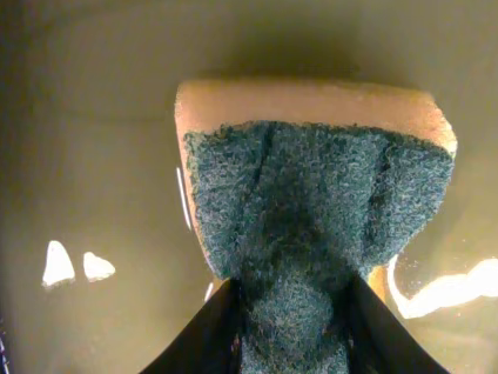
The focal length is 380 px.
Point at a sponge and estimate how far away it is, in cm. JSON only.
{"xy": [314, 186], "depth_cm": 7.6}
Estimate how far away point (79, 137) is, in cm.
9.2
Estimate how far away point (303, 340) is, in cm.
8.5
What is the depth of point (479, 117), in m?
0.09
